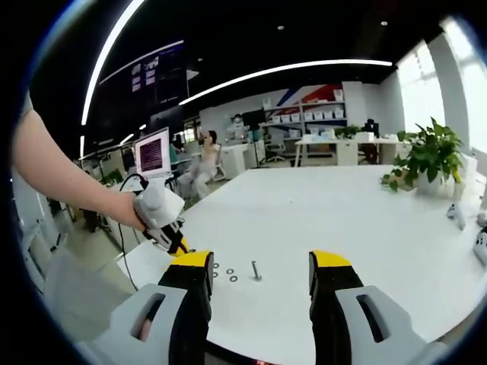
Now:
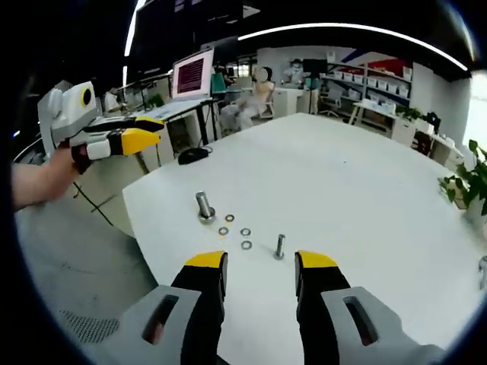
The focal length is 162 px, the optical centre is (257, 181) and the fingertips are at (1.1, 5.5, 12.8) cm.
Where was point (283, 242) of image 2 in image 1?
[256, 267]
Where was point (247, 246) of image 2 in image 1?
[234, 279]
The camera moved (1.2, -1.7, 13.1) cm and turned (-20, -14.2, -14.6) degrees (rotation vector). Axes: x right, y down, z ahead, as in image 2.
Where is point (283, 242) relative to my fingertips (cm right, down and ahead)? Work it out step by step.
Same point in image 1: (256, 267)
Lens distortion: too large to triangulate
Depth by eye ≈ 21.4 cm
Right of the camera ≈ 3.7 cm
Down from the camera ≈ 8.6 cm
From the fingertips = (right, down, depth) - fingertips = (3.7, 8.6, 21.4) - (1.1, 5.5, 12.8) = (2.6, 3.1, 8.6) cm
Is that point where the fingertips would close? no
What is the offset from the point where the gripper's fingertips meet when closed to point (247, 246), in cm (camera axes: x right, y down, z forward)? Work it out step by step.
Same point in image 1: (234, 279)
Lens distortion: too large to triangulate
Depth by eye ≈ 26.1 cm
Right of the camera ≈ -1.7 cm
Down from the camera ≈ 11.1 cm
From the fingertips = (right, down, depth) - fingertips = (-1.7, 11.1, 26.1) - (1.1, 5.5, 12.8) = (-2.8, 5.6, 13.3) cm
Is that point where the fingertips would close? no
